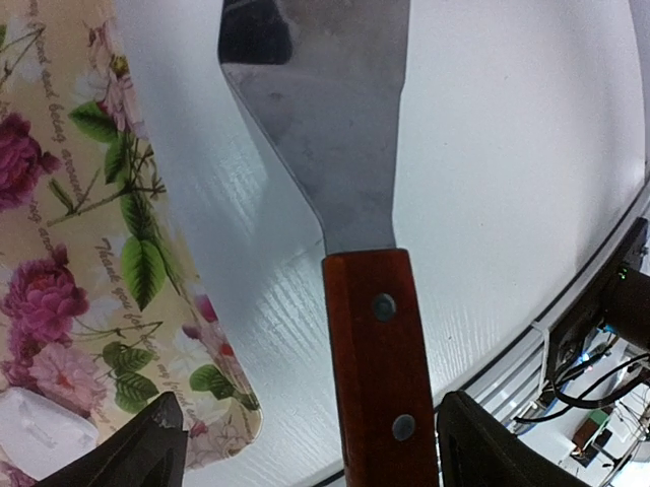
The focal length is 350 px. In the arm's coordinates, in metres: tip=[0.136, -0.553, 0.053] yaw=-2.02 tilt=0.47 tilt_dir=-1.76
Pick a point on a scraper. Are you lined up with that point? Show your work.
Scraper: at (315, 68)
Going straight down, the gripper lands at: (317, 412)
Gap right in the picture ~ 0.022 m
Gap up in the picture ~ 0.098 m
Picture right, in the arm's axes = (cos(yaw), sin(yaw)) = (cos(-2.02), sin(-2.02)) = (-0.434, -0.901)
Picture up, in the arm's axes = (-sin(yaw), cos(yaw)) = (0.901, -0.434)
Move = gap right * picture right + gap up * picture up = 0.022 * (-0.434, -0.901) + 0.098 * (0.901, -0.434) = (0.079, -0.062) m
New position = tip + move = (0.136, -0.553) + (0.079, -0.062) = (0.215, -0.615) m
Distance to move = sqrt(0.079**2 + (-0.062)**2) = 0.100 m
Lined up (within 0.02 m)? 0.100 >= 0.02, so no
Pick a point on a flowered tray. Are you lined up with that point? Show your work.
Flowered tray: at (109, 324)
Going straight down, the gripper lands at: (317, 412)
Gap right in the picture ~ -0.059 m
Gap up in the picture ~ 0.017 m
Picture right, in the arm's axes = (cos(yaw), sin(yaw)) = (cos(-2.02), sin(-2.02)) = (-0.434, -0.901)
Picture up, in the arm's axes = (-sin(yaw), cos(yaw)) = (0.901, -0.434)
Move = gap right * picture right + gap up * picture up = -0.059 * (-0.434, -0.901) + 0.017 * (0.901, -0.434) = (0.041, 0.046) m
New position = tip + move = (0.136, -0.553) + (0.041, 0.046) = (0.177, -0.507) m
Distance to move = sqrt(0.041**2 + 0.046**2) = 0.062 m
Lined up (within 0.02 m)? 0.062 >= 0.02, so no
